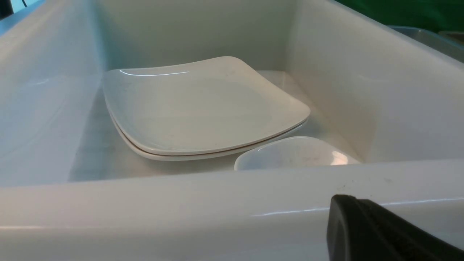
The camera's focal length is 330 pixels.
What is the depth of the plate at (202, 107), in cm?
46.5
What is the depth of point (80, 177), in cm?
33.9
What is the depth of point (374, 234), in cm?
8.9
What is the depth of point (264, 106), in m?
0.479
